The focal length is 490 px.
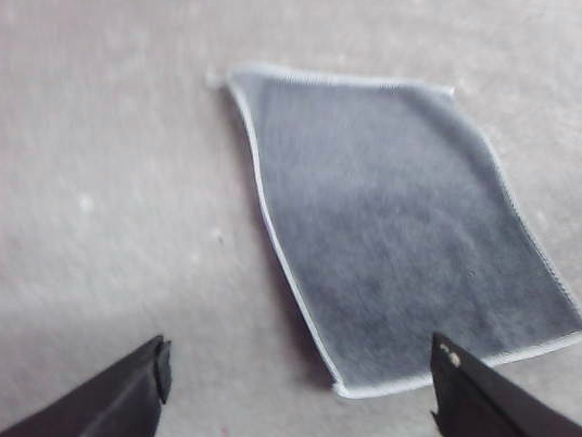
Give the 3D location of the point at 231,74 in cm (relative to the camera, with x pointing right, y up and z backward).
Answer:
(-4.6, 11.2, -38.8)

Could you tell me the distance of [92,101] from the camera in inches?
13.05

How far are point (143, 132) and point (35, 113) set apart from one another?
6.4 centimetres

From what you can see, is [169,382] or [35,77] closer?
[169,382]

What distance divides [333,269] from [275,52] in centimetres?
19.9

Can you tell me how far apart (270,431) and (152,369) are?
178mm

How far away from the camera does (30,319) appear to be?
0.253 m

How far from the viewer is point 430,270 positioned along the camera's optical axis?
0.354m

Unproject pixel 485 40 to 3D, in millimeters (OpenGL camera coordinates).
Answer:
(214, 195, -547)

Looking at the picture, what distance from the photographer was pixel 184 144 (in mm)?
340

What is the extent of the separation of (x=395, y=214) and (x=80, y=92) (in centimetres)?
23.5

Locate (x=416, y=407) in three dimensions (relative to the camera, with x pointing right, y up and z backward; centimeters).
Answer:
(7.7, -11.6, -30.1)

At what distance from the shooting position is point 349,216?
354 millimetres

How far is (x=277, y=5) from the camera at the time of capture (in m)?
0.448

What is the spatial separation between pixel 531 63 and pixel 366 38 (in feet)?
0.714

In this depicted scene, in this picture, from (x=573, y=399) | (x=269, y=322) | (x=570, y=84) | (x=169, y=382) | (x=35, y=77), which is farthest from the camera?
(x=570, y=84)

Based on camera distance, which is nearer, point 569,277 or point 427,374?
point 427,374

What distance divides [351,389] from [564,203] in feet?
0.988

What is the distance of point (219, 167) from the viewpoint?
34.0 cm

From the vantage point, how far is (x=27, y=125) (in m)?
0.307

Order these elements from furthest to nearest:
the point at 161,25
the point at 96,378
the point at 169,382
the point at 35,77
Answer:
the point at 161,25 → the point at 35,77 → the point at 169,382 → the point at 96,378

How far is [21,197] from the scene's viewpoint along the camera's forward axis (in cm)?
28.3

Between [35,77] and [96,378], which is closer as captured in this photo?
[96,378]
